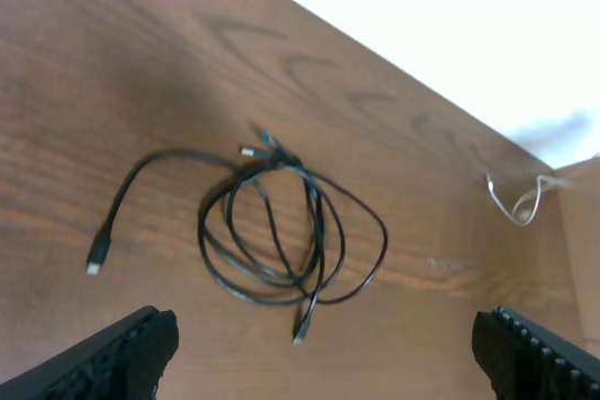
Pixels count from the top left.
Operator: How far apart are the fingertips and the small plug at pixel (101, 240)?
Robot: Distance from the claw tips to the small plug at pixel (101, 240) is estimated at 24.3 centimeters.
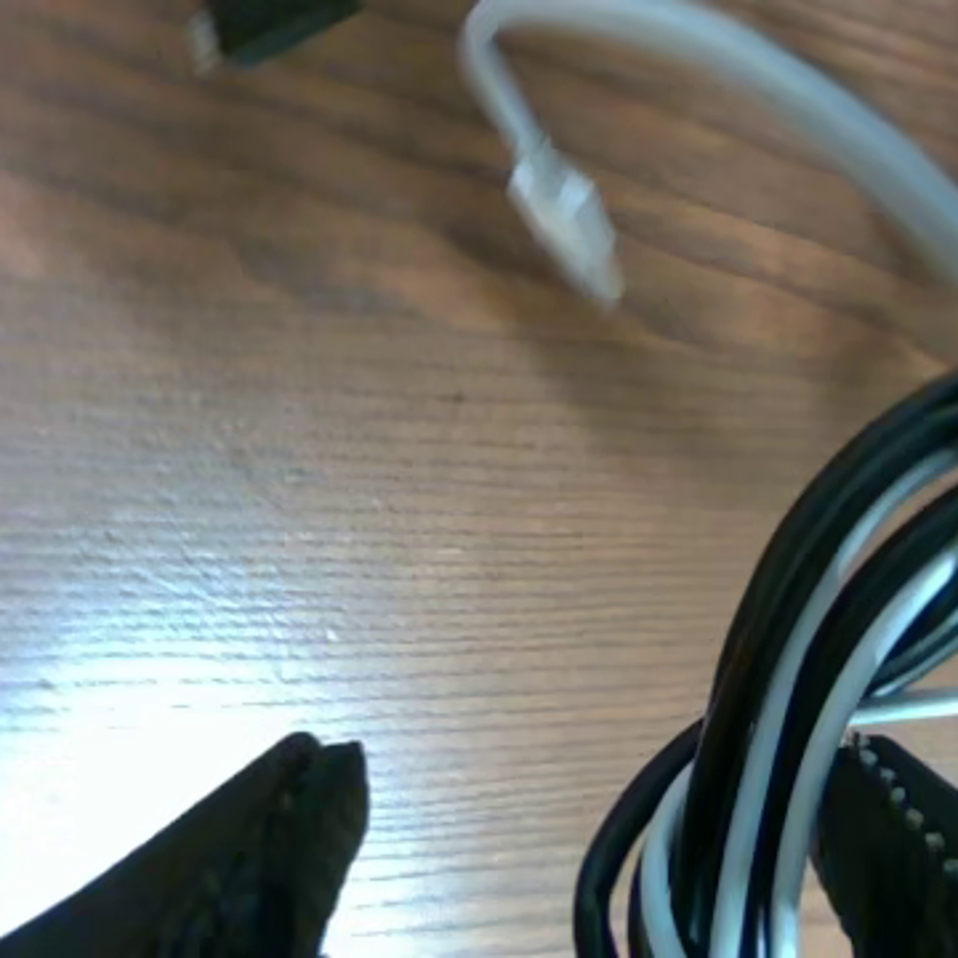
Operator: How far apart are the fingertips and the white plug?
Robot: Distance from the claw tips to the white plug is estimated at 14.5 centimeters.
